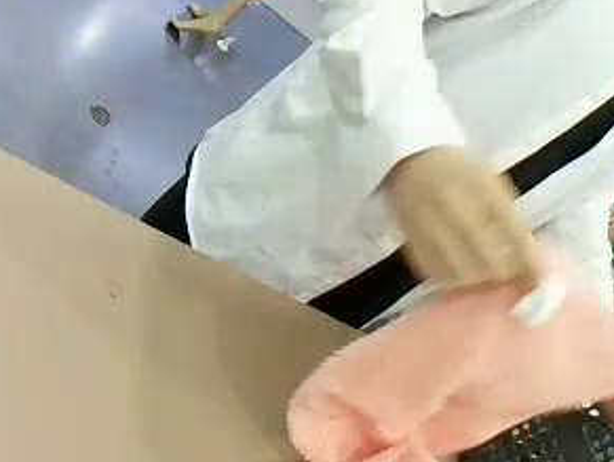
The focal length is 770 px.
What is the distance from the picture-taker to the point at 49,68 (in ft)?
7.290

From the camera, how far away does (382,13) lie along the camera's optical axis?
2.224ft

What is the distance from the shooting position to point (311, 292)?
99.8 cm

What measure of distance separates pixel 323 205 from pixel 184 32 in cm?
229.8

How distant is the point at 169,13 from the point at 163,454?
2.607 meters

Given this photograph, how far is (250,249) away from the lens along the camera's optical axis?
971 millimetres

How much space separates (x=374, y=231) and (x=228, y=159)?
21.2 cm

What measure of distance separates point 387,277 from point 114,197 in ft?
4.487

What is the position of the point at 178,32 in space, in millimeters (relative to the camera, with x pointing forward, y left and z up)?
(2974, 525, 793)

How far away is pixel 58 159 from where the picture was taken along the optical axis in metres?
2.066

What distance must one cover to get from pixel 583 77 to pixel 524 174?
0.133m

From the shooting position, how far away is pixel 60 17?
2.395m

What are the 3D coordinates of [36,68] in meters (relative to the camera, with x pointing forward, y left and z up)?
(2.171, 0.816, 0.489)

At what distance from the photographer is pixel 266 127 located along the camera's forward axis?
3.068 ft

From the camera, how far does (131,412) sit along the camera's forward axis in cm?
64.8

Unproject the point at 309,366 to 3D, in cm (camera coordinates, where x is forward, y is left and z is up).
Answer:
(89.9, -0.1, -16.0)

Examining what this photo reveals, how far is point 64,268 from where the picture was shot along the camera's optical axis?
674mm
